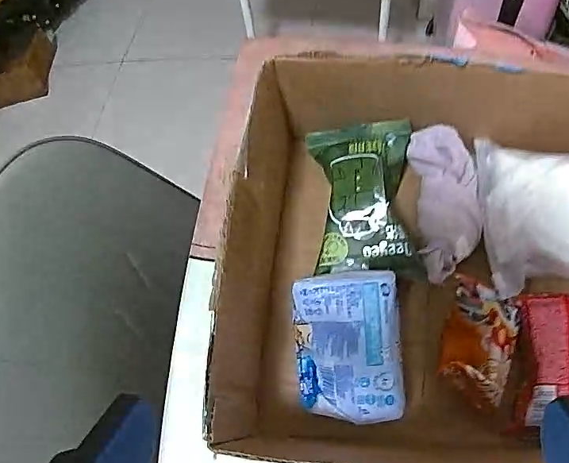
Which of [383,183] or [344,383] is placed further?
[383,183]

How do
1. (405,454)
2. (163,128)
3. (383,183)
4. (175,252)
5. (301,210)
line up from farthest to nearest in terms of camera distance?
(163,128), (175,252), (301,210), (383,183), (405,454)

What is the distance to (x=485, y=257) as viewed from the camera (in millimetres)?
353

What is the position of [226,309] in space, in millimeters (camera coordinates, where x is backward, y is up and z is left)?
(-277, -44, 34)

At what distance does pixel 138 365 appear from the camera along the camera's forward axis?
1.367ft

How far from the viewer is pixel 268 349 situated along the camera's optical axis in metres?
0.353

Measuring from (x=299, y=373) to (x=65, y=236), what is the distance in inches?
8.22

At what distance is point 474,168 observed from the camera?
1.150ft

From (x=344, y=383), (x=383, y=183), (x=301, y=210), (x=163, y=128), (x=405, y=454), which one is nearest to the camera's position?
(x=405, y=454)

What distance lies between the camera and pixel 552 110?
1.046ft

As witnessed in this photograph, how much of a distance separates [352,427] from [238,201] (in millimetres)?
175

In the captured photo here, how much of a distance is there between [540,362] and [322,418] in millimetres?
158

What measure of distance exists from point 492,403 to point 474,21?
0.851 metres

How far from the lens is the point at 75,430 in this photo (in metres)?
0.330

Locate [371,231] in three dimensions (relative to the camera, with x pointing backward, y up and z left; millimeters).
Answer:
(-335, 0, -61)

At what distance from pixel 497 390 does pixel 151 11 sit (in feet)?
5.399

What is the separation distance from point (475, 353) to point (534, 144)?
0.185 m

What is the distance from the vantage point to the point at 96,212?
0.393 meters

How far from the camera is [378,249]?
13.13 inches

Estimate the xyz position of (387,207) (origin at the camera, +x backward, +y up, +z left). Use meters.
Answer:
(-0.336, 0.017, -0.072)

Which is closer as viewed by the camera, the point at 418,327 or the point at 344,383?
the point at 344,383

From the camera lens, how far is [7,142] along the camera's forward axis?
143.8cm

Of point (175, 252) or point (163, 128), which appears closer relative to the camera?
point (175, 252)
